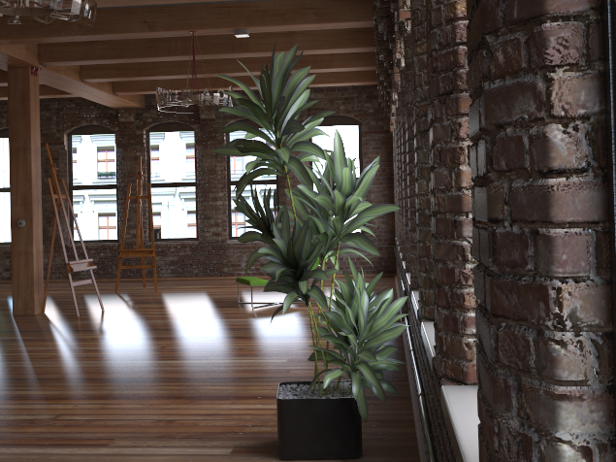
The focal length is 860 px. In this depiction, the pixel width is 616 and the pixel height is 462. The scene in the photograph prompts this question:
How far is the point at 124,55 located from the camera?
10.4 meters

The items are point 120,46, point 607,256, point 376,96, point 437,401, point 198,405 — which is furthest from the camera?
point 376,96

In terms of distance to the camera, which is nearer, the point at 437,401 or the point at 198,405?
the point at 437,401

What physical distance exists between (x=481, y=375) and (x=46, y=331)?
27.0 ft

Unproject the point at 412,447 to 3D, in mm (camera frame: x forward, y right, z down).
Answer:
(4522, 542, 1122)

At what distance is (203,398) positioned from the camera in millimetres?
5786

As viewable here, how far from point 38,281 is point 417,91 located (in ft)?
25.1

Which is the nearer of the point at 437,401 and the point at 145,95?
the point at 437,401

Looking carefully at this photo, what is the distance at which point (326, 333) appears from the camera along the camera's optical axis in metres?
4.46

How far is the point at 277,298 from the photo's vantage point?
11871 mm

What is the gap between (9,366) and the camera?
7.14 m

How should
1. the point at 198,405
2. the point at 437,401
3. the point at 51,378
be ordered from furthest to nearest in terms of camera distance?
1. the point at 51,378
2. the point at 198,405
3. the point at 437,401

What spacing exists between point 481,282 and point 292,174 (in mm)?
13642

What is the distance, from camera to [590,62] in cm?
127

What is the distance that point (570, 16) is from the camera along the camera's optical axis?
1.27 meters

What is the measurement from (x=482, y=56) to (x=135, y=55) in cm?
946

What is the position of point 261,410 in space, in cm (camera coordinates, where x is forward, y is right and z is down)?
(542, -29, 112)

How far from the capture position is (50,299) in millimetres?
12483

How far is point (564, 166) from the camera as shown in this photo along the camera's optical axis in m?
1.28

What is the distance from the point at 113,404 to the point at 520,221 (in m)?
4.76

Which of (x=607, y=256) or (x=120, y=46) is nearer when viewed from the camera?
(x=607, y=256)

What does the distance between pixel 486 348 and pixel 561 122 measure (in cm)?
43

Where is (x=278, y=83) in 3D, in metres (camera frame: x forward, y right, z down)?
(4.30, -0.15, -0.74)
